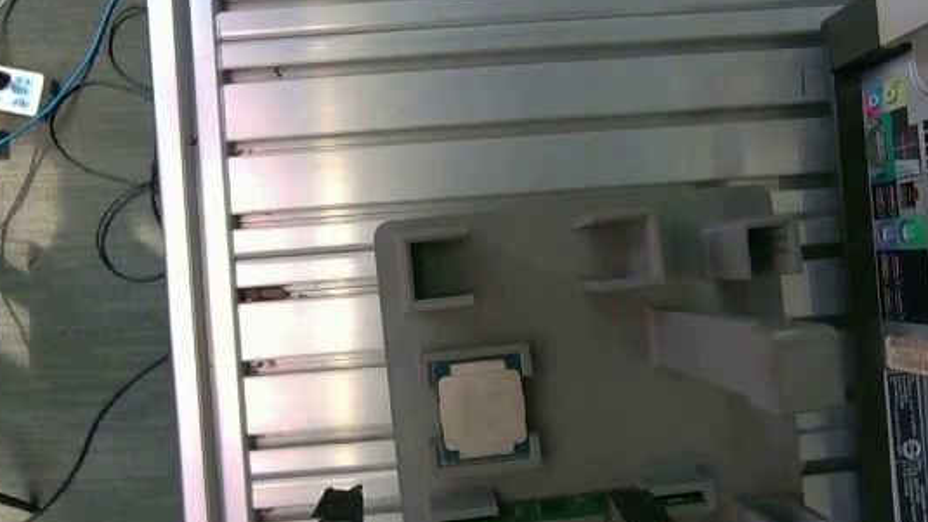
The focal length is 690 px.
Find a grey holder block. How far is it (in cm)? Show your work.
Pixel: (748, 247)
Edge pixels: (707, 254), (798, 241)
Size in pixels = √((798 − 707)² + (254 − 241)²) = 92 px
Real size ≈ 4.5 cm
Distance from the camera = focal length × real size / size in pixels = 690 × 4.5 / 92 = 33.8 cm
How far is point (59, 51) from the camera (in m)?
1.20
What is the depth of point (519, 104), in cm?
37.5
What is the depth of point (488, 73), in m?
0.38
